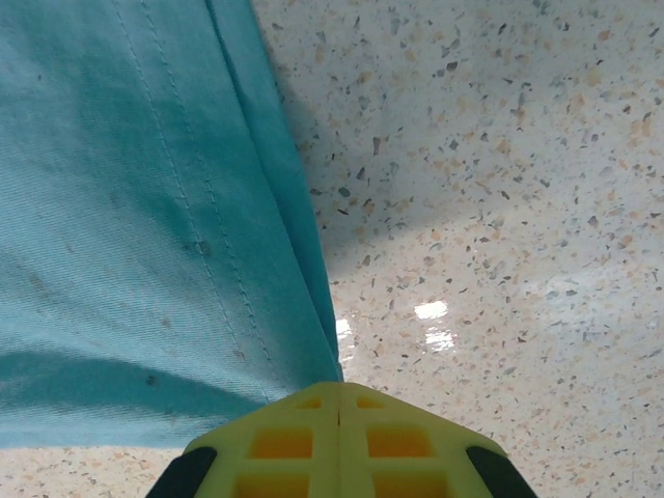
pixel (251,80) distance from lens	4 inches
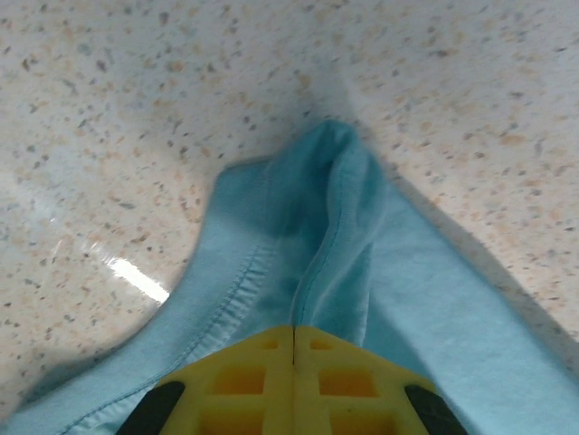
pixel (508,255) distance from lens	5 inches
